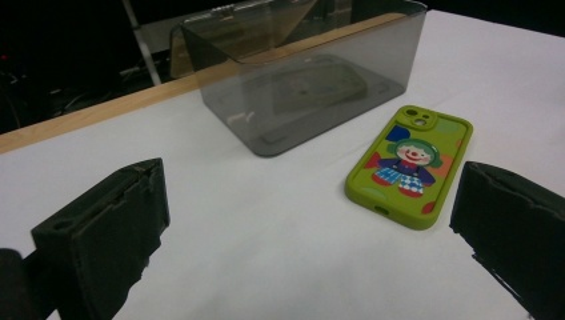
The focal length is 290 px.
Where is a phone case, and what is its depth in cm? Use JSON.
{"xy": [401, 176], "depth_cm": 24.4}
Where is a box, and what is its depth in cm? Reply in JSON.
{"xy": [300, 62], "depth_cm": 24.1}
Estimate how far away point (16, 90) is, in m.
1.301
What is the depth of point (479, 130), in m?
0.302
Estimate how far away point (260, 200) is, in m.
0.250
